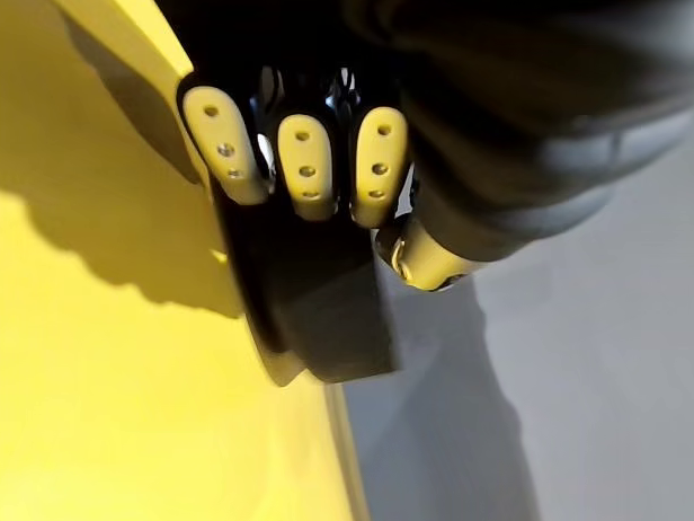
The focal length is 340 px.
closest to cam between the surface at x=526, y=414 and the surface at x=464, y=220? Return JSON. Answer: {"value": "surface at x=464, y=220"}
How far into the scene is the surface at x=589, y=341, counting from the camera (millimetres)? Return JSON. Answer: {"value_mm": 632}
I'd like the distance from the camera to the surface at x=623, y=344. (in millimetres) Return JSON. Answer: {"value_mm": 628}
quick check: the surface at x=362, y=214 or the surface at x=402, y=380 closer to cam? Return JSON. Answer: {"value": "surface at x=362, y=214"}
Q: distance between the surface at x=464, y=220 and the surface at x=526, y=414 (millimetres)? Return JSON. Answer: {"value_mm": 670}
